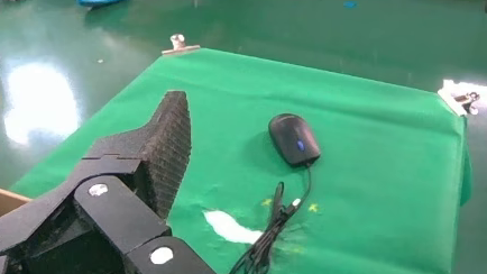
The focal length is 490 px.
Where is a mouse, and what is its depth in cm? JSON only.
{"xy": [293, 139], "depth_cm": 75.7}
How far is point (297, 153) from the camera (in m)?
0.739
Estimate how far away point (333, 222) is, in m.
0.653
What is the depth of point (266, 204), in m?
0.674
